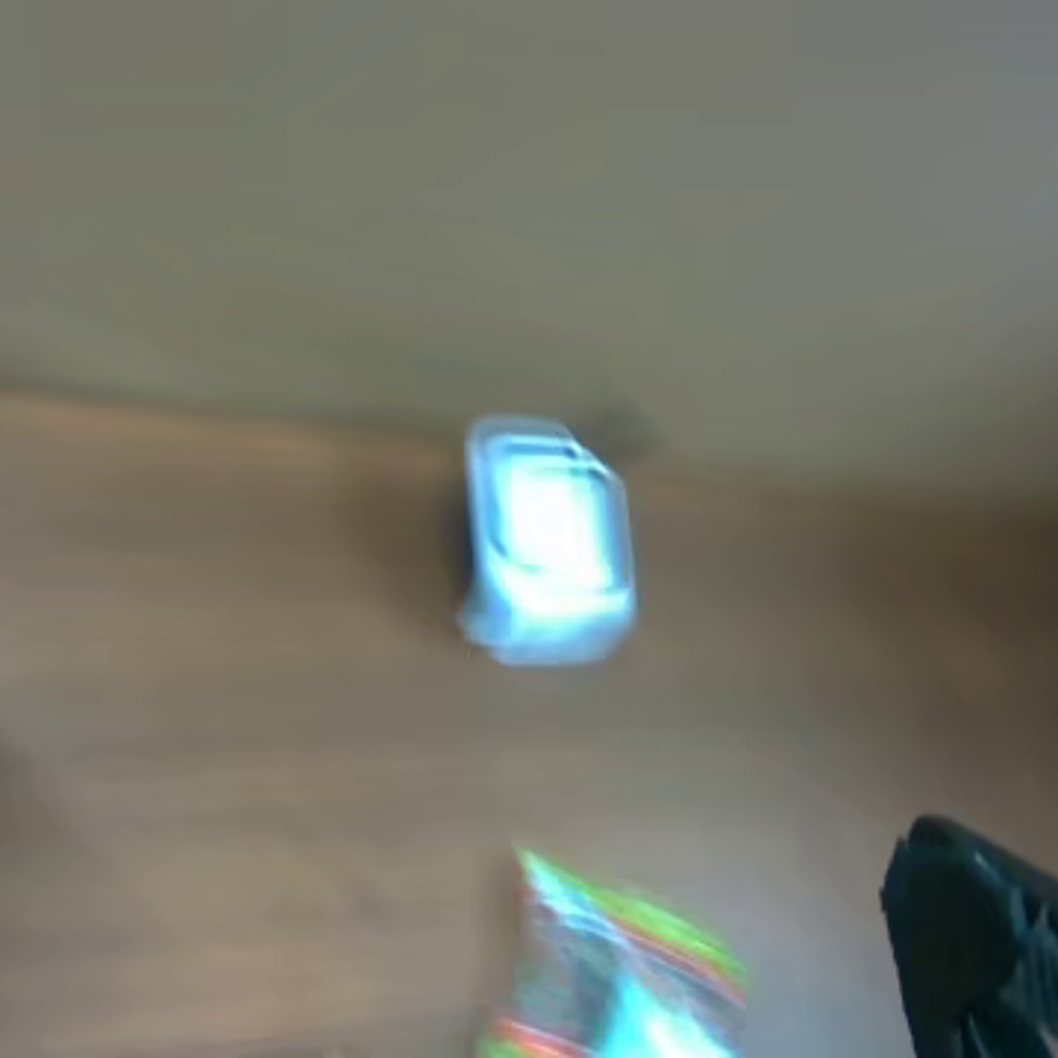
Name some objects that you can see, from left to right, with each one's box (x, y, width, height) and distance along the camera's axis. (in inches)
1. light blue plastic container: [461, 417, 174, 247], 23.8 in
2. colorful snack packet: [476, 849, 270, 209], 20.7 in

